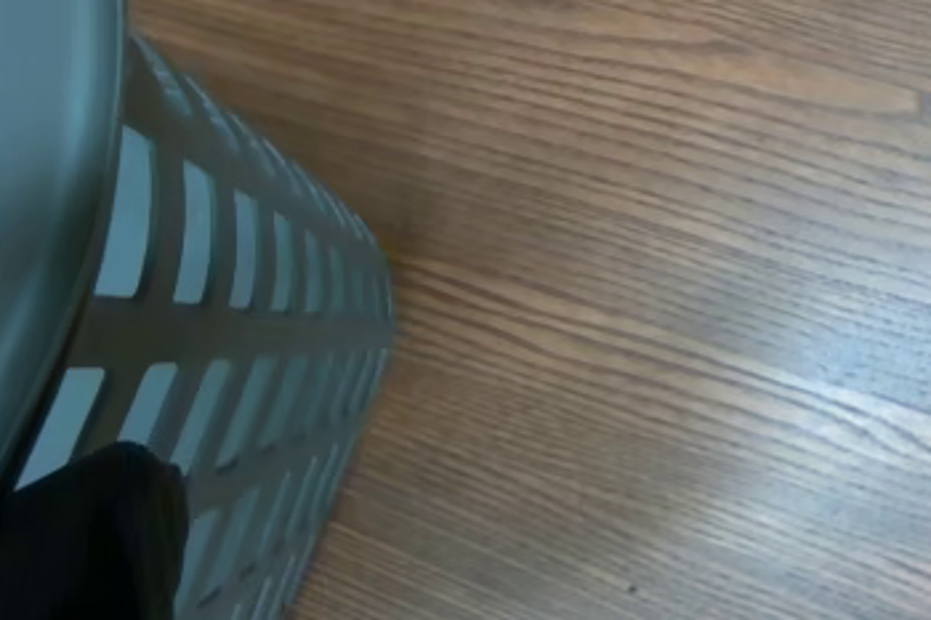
* **the grey basket at (11, 206) depth from viewpoint:** 8cm
* **end effector aim correction toward the grey basket at (11, 206):** 5cm to the left, 4cm up
